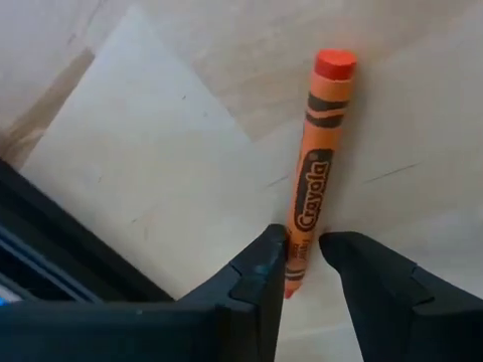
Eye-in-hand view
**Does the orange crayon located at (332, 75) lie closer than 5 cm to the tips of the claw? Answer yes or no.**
no

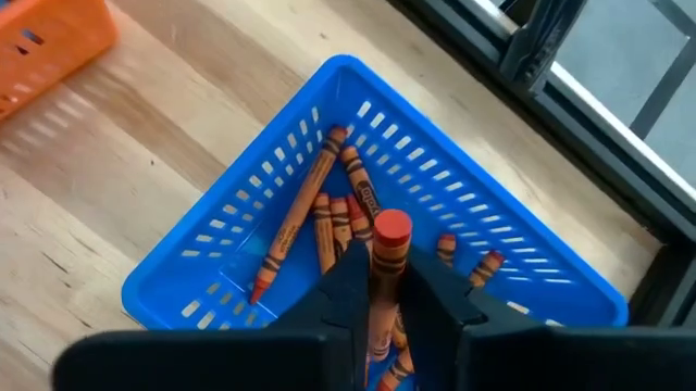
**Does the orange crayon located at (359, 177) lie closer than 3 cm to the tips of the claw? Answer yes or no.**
no

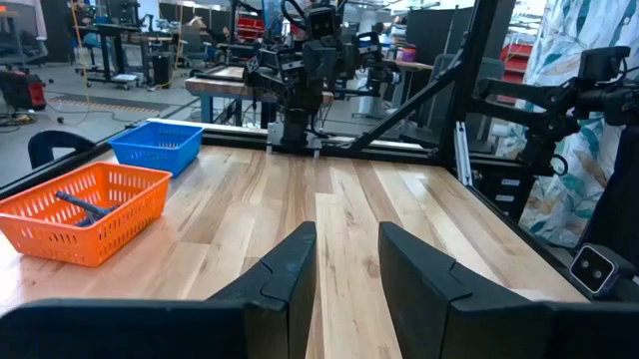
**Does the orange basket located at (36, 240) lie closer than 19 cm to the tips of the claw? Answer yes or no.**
no

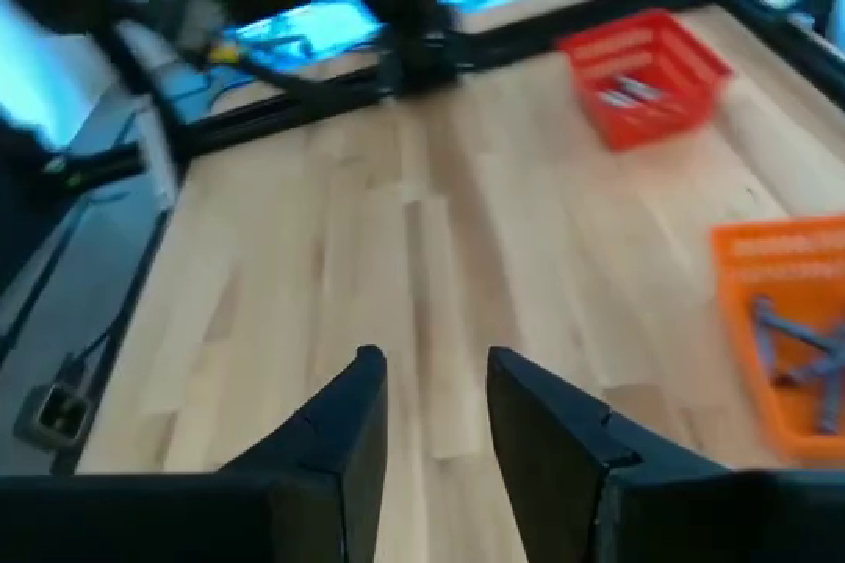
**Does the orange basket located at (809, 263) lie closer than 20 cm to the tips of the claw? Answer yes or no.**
no

